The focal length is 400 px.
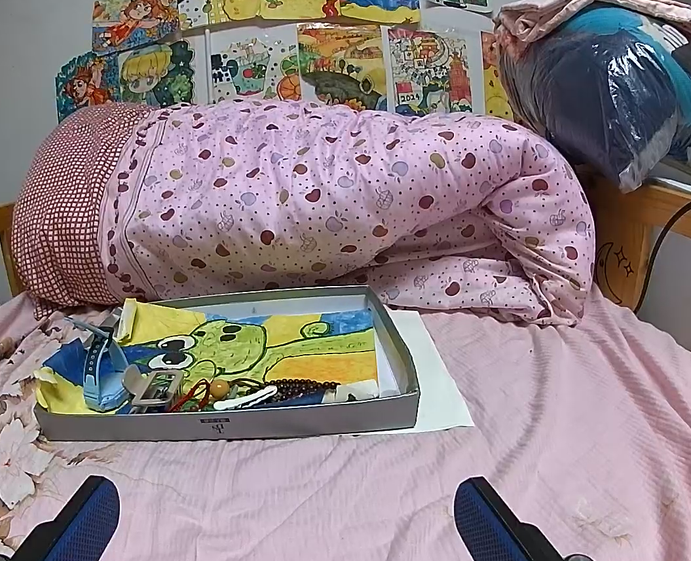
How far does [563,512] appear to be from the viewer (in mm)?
206

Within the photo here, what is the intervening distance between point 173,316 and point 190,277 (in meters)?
0.065

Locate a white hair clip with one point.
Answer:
(251, 397)

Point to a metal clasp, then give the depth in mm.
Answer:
[153,385], 326 mm

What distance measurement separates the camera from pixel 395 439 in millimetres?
300

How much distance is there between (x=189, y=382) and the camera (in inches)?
14.91

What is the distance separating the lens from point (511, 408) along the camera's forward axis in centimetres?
32.4

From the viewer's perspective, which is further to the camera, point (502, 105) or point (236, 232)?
point (502, 105)

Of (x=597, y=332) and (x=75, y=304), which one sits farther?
(x=75, y=304)

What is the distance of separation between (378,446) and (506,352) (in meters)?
0.209

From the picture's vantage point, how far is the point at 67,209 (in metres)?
0.512

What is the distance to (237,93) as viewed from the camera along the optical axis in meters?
1.124

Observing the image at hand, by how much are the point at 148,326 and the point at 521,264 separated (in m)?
0.514

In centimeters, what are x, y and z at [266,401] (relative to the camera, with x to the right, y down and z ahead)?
(-6.5, 10.0, 32.1)

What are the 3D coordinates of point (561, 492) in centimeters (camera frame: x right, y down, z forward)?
(15.7, 13.4, 22.2)

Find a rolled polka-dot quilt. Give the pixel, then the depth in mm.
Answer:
[327, 211], 478 mm

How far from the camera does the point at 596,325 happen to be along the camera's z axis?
45.3cm

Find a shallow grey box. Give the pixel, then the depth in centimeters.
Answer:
(228, 427), 29.1 centimeters

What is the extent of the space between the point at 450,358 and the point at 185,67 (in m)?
1.168

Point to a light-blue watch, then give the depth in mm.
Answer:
(95, 368), 321 mm

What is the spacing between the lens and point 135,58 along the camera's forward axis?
103.7 cm

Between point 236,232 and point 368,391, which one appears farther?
point 236,232
